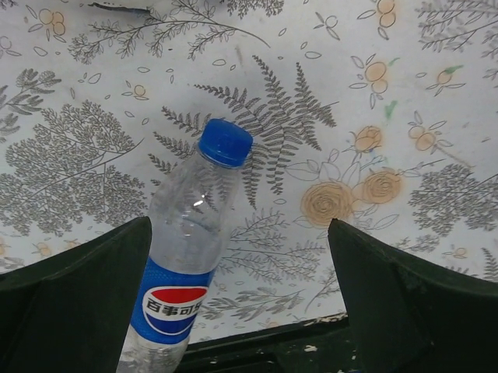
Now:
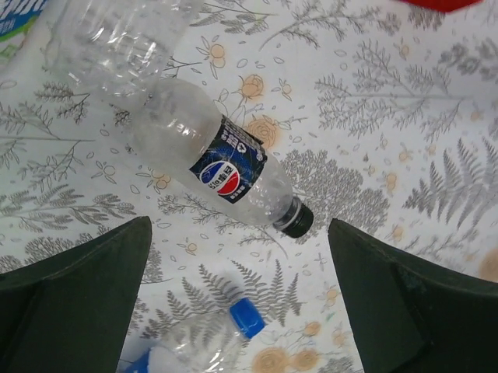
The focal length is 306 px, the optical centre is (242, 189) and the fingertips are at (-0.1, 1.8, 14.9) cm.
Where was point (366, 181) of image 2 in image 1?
out of view
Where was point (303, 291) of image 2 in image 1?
[323, 86]
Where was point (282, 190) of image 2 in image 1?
out of view
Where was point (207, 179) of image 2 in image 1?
out of view
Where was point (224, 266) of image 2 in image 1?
[189, 97]
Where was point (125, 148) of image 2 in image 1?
out of view
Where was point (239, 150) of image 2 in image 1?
out of view
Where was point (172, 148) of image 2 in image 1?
out of view
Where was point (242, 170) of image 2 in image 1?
out of view
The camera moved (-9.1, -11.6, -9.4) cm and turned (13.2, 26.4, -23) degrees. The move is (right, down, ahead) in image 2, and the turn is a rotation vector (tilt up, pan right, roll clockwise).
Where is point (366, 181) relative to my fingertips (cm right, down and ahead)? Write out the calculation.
Match in image 1: out of view, so can't triangulate
Depth ≈ 29.3 cm
Right of the camera = (x − centre x) × depth ÷ focal length = (366 − 242) × 29.3 ÷ 306 = 11.9 cm
Down from the camera = (y − centre y) × depth ÷ focal length = (181 − 189) × 29.3 ÷ 306 = -0.8 cm
Offset = (right, down, depth) − fingertips = (11.9, -0.8, 29.3) − (-0.1, 1.8, 14.9) = (12.0, -2.6, 14.4) cm
Between the fingers? no
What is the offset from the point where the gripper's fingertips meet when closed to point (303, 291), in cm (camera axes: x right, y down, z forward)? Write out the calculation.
Match in image 1: (323, 86)
Lens distortion: small
Corrected for the turn = (323, 86) rotated by (-13.2, -26.4, 23) degrees = (200, 171)
Disparity in y = 171 − 291 = -120 px
Pixels from centre = 171 − 189 = -18 px
Depth = (focal length × move down − pixels from centre × move ahead) ÷ disparity = (306 × (-11.6) − (-18) × (-9.4)) ÷ (-120) = (-3549.6 − 169.2) ÷ (-120) = -3718.8 ÷ (-120) = 31.0 cm
Right of the camera = (x − centre x) × depth ÷ focal length = (303 − 242) × 31.0 ÷ 306 = 6.2 cm
Down from the camera = (y − centre y) × depth ÷ focal length = (291 − 189) × 31.0 ÷ 306 = 10.3 cm
Offset = (right, down, depth) − fingertips = (6.2, 10.3, 31.0) − (-0.1, 1.8, 14.9) = (6.3, 8.5, 16.1) cm
Between the fingers? no
